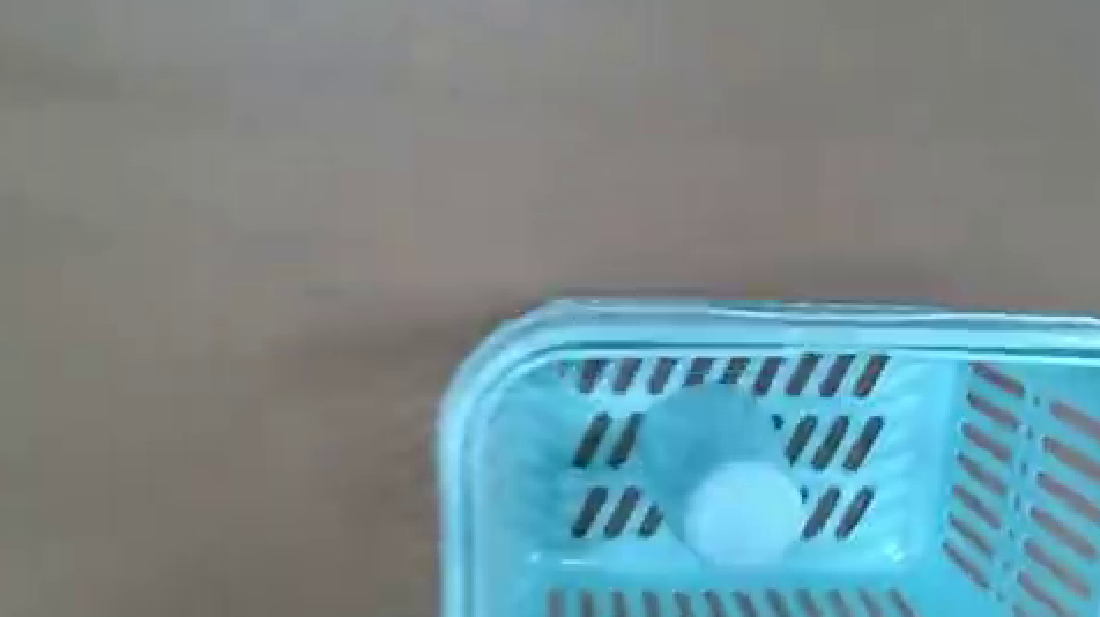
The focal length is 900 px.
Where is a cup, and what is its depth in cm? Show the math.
Position in the image: (729, 488)
Opposite edges: (657, 503), (782, 455)
Span in pixels = sqrt((782 - 657)**2 + (503 - 455)**2) = 134 px
Physical span ~ 6.2 cm
Distance = focal length * physical span / span in pixels = 900 * 6.2 / 134 = 41.6 cm
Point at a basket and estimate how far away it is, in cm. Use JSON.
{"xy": [1048, 493], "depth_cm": 39.5}
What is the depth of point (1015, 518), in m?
0.418
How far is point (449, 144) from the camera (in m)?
0.430
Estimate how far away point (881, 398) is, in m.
0.474
